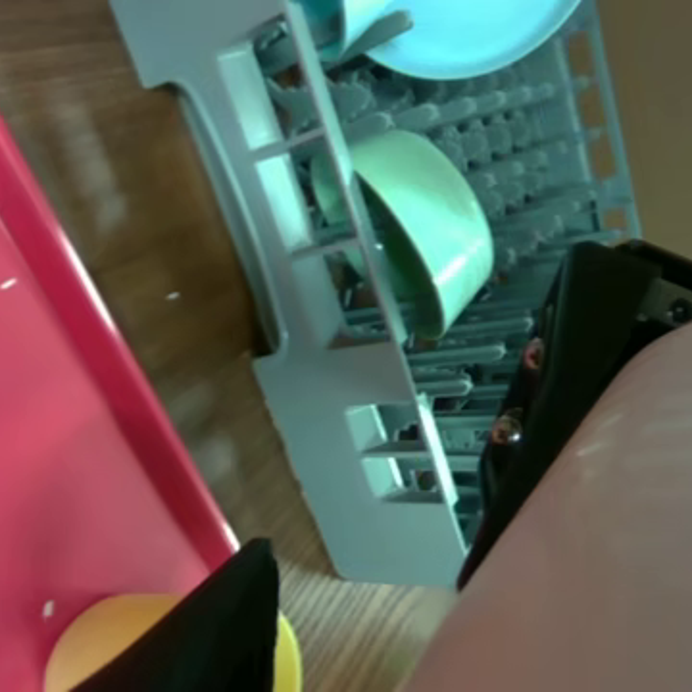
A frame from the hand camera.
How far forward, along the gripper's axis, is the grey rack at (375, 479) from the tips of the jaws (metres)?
approx. 0.214 m
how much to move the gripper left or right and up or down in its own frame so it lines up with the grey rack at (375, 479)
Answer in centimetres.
left 2.2 cm; down 15.0 cm
